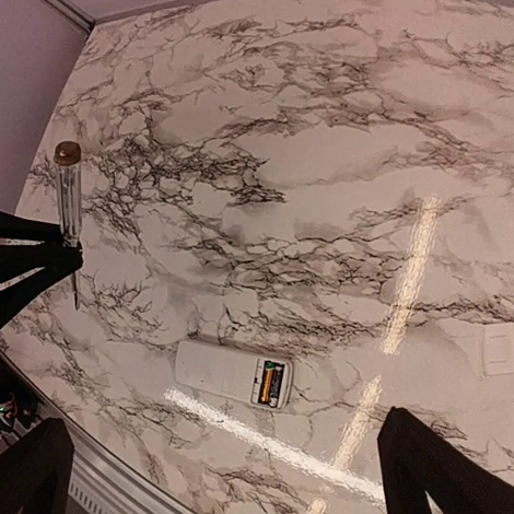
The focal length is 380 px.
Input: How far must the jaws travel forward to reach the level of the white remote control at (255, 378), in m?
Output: Around 0.208 metres.
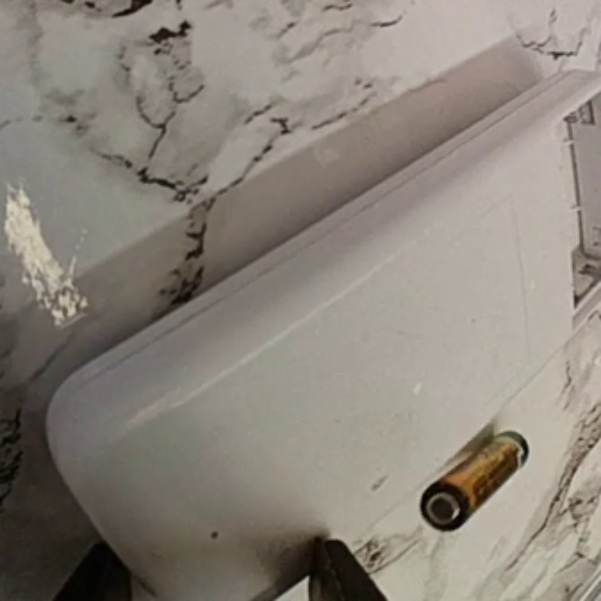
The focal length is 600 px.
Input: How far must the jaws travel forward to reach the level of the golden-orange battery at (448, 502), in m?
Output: Around 0.012 metres.
